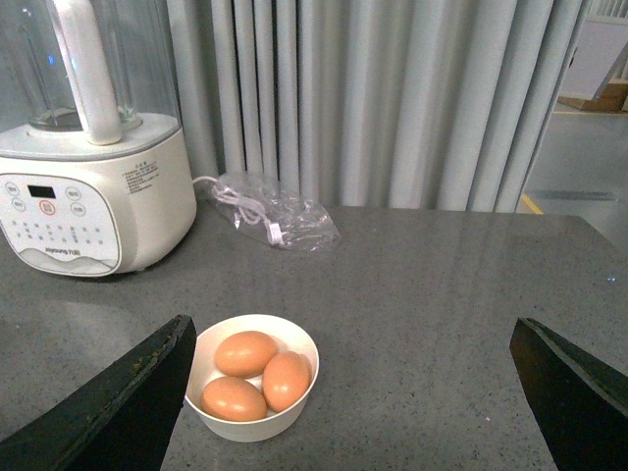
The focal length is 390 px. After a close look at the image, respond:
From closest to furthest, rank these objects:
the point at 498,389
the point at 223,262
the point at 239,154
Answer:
the point at 498,389
the point at 223,262
the point at 239,154

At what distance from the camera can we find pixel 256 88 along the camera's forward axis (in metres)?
0.629

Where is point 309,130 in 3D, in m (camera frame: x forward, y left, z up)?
(0.656, 0.008, 0.184)

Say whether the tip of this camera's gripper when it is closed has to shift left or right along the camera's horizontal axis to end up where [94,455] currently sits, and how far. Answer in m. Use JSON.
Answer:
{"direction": "left", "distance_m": 0.044}

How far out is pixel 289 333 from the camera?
1.240 feet

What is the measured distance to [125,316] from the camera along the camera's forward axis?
45.4 centimetres

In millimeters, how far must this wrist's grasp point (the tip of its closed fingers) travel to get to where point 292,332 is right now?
285

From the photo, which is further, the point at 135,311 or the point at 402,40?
the point at 402,40

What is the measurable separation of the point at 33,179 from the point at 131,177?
0.099m

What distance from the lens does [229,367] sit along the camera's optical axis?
0.354 meters

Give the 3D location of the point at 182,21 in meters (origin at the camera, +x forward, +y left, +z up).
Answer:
(0.575, 0.197, 0.326)

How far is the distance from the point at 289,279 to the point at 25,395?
302 millimetres

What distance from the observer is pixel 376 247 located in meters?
0.600

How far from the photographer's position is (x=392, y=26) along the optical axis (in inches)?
23.41

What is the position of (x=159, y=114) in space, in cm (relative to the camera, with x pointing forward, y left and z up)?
(57.6, 23.0, 18.7)

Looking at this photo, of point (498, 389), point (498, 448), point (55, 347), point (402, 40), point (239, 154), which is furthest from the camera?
point (239, 154)

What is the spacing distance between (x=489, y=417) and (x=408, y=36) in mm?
537

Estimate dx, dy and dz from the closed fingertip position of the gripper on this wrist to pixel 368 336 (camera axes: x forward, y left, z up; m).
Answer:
(0.331, -0.052, -0.083)

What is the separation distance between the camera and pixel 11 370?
0.382 metres

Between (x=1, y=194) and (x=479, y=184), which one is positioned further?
(x=479, y=184)

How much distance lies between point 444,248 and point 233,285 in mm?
322

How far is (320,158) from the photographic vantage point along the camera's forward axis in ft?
2.296

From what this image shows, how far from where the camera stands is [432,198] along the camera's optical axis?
0.756 meters

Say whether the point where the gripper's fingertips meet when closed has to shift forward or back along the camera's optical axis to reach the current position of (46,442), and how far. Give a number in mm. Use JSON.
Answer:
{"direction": "back", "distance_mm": 41}

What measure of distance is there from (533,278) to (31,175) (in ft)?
2.067

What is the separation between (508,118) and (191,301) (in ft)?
1.837
